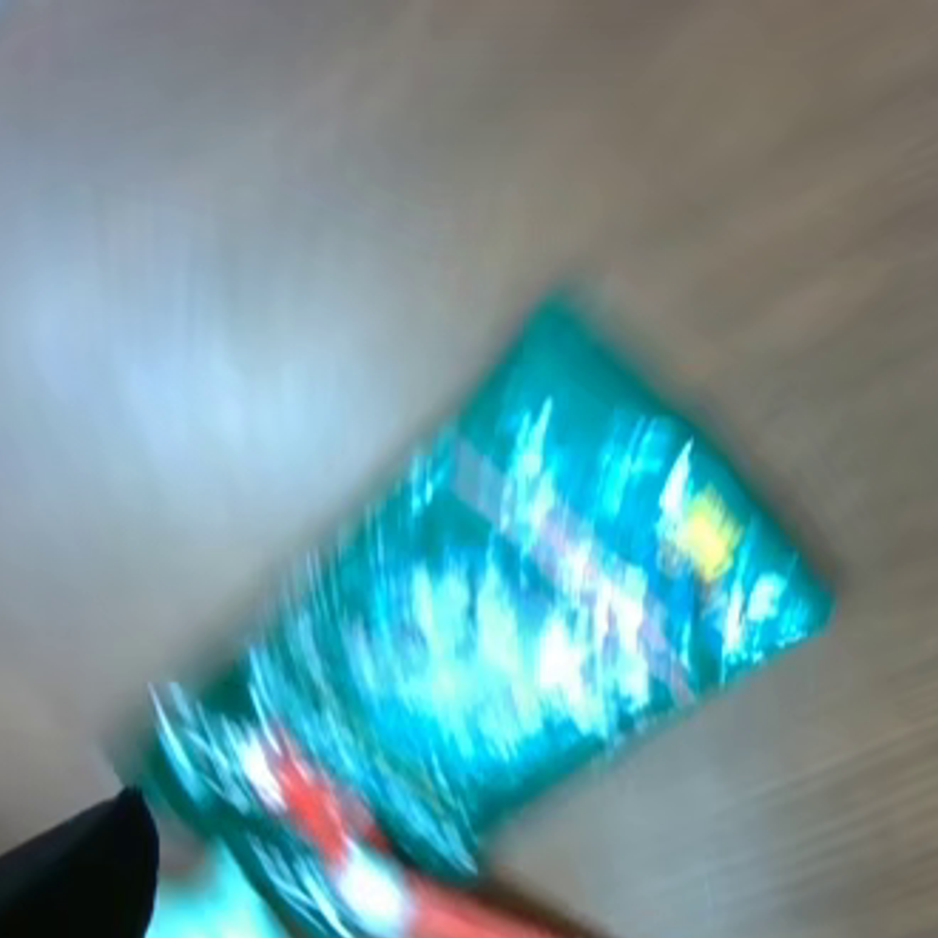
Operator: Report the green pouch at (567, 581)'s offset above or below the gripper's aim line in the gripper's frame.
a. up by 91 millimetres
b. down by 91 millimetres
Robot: b
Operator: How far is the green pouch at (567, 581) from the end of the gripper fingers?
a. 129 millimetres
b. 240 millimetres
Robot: b
